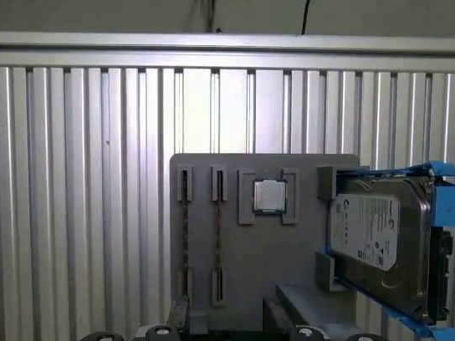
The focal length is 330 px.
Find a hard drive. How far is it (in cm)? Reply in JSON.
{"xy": [387, 248], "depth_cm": 25.5}
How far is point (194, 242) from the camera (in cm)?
35.7
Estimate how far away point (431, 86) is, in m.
0.36
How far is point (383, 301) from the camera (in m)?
0.26
